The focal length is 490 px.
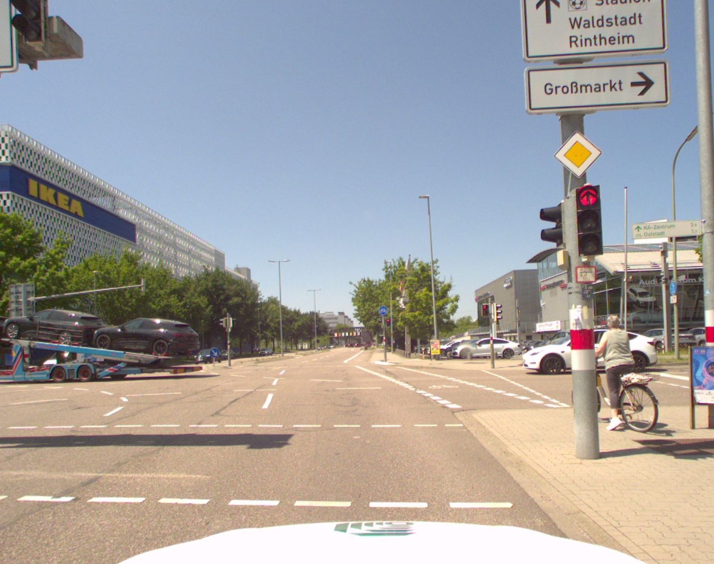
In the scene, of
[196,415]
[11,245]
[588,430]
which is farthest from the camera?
[11,245]

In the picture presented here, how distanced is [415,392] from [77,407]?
858cm

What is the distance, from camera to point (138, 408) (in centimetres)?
1135

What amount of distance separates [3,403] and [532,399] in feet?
46.9

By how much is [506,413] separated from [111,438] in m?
6.88

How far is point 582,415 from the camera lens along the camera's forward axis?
8.17 meters

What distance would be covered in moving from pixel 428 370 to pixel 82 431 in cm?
1691

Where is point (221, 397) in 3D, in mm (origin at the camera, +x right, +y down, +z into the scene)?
(-3646, 3113, 13108)

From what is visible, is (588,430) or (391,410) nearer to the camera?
(588,430)

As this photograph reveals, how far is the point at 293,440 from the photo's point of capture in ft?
23.5

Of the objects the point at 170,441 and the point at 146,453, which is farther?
the point at 170,441

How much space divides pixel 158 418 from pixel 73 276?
5014cm

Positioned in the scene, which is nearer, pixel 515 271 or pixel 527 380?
pixel 527 380

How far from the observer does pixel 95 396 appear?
14.5 metres

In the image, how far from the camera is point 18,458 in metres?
6.28

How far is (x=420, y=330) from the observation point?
32.5 meters

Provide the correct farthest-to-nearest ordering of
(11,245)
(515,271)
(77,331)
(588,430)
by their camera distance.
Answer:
(515,271)
(11,245)
(77,331)
(588,430)

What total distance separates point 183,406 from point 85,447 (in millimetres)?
4423

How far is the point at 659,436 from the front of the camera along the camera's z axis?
22.1 ft

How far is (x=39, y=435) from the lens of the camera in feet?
27.0

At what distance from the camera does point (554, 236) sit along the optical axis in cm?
636

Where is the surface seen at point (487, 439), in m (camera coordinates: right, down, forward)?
(1.94, 2.28, 6.92)

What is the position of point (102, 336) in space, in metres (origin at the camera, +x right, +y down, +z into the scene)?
(-11.68, 2.53, 22.69)
